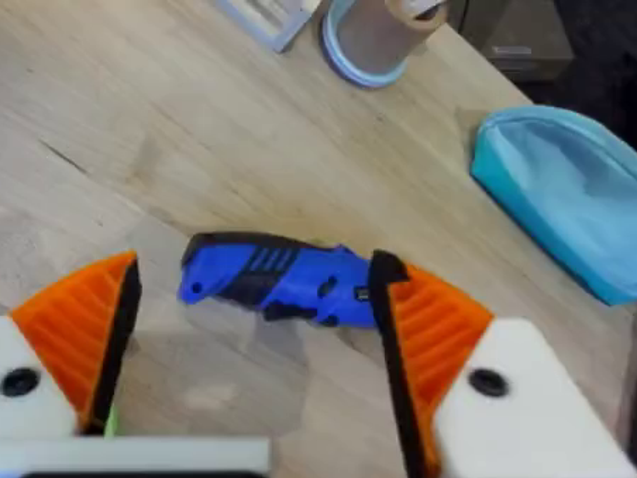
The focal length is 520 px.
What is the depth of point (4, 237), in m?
0.289
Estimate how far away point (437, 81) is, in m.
0.457
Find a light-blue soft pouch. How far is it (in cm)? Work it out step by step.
Pixel: (584, 198)
Edge pixels: (544, 250), (634, 150)
Apparent size = √((634 - 544)² + (250 - 150)²) = 135 px
Physical size ≈ 10.8 cm
Distance from the camera = focal length × physical size / apparent size = 520 × 10.8 / 135 = 41.6 cm
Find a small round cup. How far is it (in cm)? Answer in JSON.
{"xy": [372, 34], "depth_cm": 37.6}
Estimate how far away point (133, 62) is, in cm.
34.1
